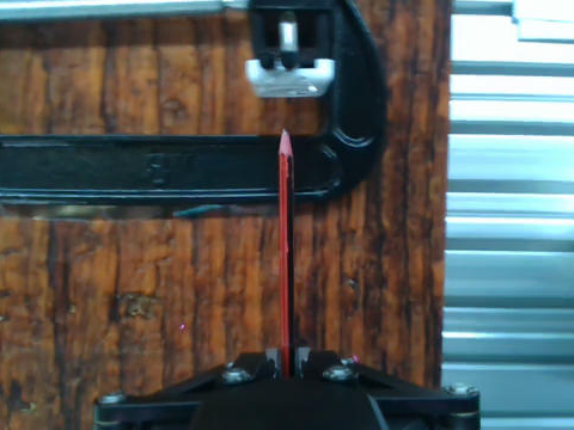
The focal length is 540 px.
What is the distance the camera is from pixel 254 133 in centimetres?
36.7

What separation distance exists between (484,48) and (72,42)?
0.276 meters

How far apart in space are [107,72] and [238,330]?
0.195 metres

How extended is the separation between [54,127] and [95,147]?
3.5 centimetres

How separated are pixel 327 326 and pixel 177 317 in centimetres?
10.3

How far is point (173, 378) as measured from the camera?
377mm

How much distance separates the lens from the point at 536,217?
1.219 feet

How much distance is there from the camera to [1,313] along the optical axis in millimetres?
374

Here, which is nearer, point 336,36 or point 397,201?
point 336,36

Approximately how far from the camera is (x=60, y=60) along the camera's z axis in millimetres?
362

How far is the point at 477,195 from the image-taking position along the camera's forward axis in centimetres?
37.1

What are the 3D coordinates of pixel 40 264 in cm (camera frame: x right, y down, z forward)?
(-16.7, 3.4, 37.2)

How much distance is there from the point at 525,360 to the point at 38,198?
1.141 feet

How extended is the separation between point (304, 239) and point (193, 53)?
146mm

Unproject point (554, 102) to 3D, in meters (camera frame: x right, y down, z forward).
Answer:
(0.183, -0.077, 0.366)

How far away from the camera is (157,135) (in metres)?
0.357

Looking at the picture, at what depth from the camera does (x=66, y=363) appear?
376mm

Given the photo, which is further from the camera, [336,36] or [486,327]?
[486,327]

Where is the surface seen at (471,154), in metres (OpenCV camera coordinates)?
(0.127, -0.042, 0.369)

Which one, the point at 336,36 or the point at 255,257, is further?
the point at 255,257

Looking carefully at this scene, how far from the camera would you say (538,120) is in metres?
0.367
